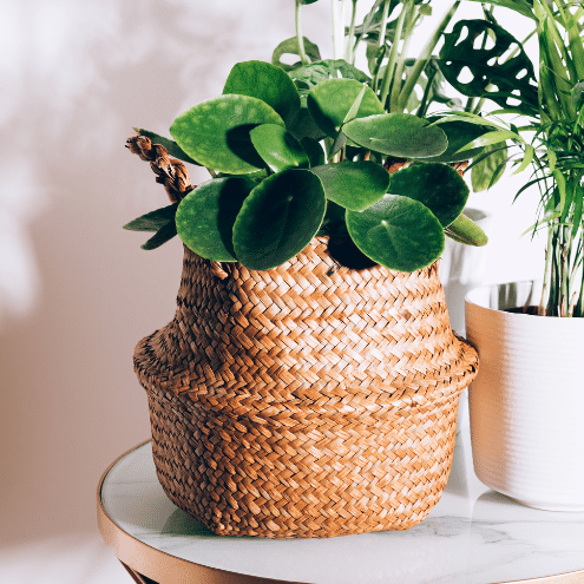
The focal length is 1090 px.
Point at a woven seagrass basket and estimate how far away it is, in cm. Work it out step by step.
Position in the image: (303, 395)
Endpoints: (150, 405), (471, 379)
Size in pixels = √((471 − 150)² + (405 − 379)²) = 322 px
Real size ≈ 19.9 cm
Distance = focal length × real size / size in pixels = 1090 × 19.9 / 322 = 67.4 cm
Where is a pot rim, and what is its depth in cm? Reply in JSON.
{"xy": [531, 289], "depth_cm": 81.5}
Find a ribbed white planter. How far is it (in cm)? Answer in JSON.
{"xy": [570, 398], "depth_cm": 71.6}
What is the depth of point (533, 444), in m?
0.727
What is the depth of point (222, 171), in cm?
64.8
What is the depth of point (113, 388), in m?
1.034
